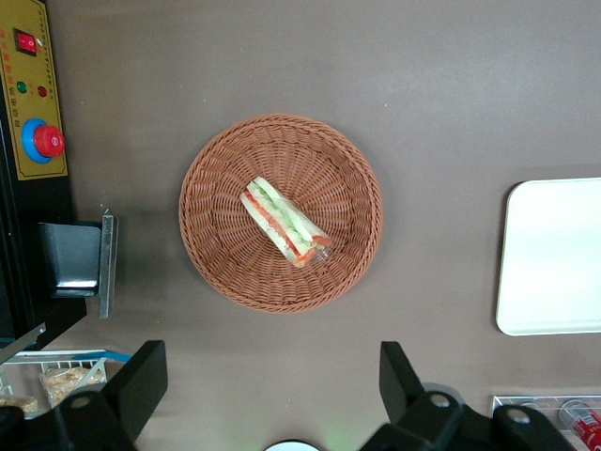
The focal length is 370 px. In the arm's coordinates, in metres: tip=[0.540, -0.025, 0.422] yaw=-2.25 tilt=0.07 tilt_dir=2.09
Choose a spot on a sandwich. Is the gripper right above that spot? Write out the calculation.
Sandwich: pixel (297, 237)
Spot straight below the gripper: (298, 213)
Gap right in the picture ≈ -0.001 m
Gap up in the picture ≈ -0.026 m
Picture right, in the arm's axes = (cos(yaw), sin(yaw)) = (cos(-2.25), sin(-2.25)) = (-0.628, -0.778)
Picture up, in the arm's axes = (-sin(yaw), cos(yaw)) = (0.778, -0.628)
Move = gap right × picture right + gap up × picture up = -0.001 × (-0.628, -0.778) + (-0.026) × (0.778, -0.628) = (-0.020, 0.017) m
New position = tip + move = (0.540, -0.025) + (-0.020, 0.017) = (0.520, -0.008) m
Distance to move = √((-0.020)² + 0.017²) = 0.026 m
Lined up (within 0.02 m)? 0.026 ≥ 0.02, so no
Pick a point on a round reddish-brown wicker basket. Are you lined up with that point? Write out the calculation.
Round reddish-brown wicker basket: pixel (303, 157)
Spot straight below the gripper: (298, 213)
Gap right in the picture ≈ 0.007 m
Gap up in the picture ≈ 0.071 m
Picture right, in the arm's axes = (cos(yaw), sin(yaw)) = (cos(-2.25), sin(-2.25)) = (-0.628, -0.778)
Picture up, in the arm's axes = (-sin(yaw), cos(yaw)) = (0.778, -0.628)
Move = gap right × picture right + gap up × picture up = 0.007 × (-0.628, -0.778) + 0.071 × (0.778, -0.628) = (0.051, -0.050) m
New position = tip + move = (0.540, -0.025) + (0.051, -0.050) = (0.591, -0.075) m
Distance to move = √(0.051² + (-0.050)²) = 0.071 m
Lined up (within 0.02 m)? 0.071 ≥ 0.02, so no
